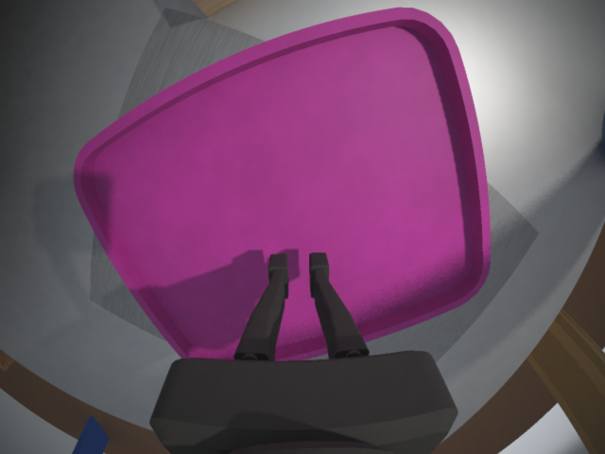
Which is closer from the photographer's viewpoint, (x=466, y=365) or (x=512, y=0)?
(x=512, y=0)

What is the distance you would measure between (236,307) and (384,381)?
0.156 m

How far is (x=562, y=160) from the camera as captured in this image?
0.165 m

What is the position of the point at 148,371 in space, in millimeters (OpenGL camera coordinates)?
(-173, -163, -246)

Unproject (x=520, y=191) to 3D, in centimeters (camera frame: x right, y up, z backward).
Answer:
(18.1, 3.0, -17.7)

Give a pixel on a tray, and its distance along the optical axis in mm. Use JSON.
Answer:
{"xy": [299, 182], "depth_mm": 167}

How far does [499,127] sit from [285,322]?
22.5 centimetres

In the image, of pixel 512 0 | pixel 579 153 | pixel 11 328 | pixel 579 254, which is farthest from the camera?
pixel 11 328

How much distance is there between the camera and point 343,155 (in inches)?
6.34

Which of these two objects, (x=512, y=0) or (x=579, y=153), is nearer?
(x=512, y=0)

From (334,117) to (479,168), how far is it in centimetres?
10.0

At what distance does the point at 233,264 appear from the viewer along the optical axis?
188 millimetres

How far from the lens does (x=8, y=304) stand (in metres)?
0.217

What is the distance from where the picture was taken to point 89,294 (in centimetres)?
20.5

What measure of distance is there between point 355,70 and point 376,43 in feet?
0.074

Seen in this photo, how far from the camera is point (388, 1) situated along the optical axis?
0.126m

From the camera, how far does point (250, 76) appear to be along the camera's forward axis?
0.141 meters

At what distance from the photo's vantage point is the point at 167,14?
12.3 cm
